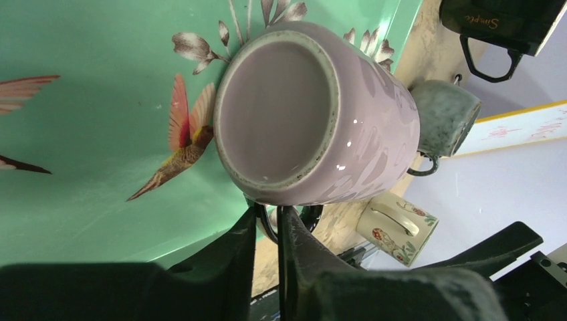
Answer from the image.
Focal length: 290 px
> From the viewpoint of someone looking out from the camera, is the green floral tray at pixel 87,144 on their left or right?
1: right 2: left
2: left
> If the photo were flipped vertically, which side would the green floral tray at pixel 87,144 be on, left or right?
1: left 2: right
1: left
